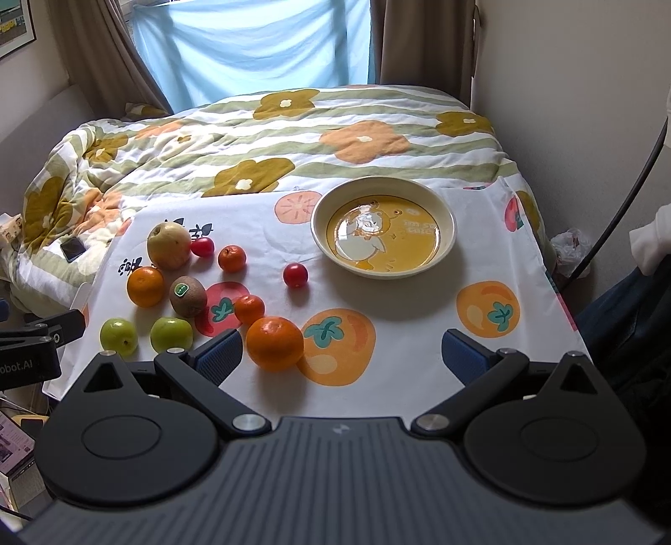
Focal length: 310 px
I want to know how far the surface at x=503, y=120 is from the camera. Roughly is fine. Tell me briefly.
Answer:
Depth: 1126 millimetres.
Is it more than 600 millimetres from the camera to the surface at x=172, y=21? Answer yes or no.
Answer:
Yes
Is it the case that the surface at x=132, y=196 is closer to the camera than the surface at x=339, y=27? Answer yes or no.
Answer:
Yes
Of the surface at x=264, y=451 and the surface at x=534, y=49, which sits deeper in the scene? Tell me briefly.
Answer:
The surface at x=534, y=49 is the farther one.
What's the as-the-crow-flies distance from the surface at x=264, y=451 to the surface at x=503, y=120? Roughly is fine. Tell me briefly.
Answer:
About 1440 millimetres.
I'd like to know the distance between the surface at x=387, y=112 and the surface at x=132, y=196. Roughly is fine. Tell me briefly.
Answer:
My estimate is 996 millimetres.
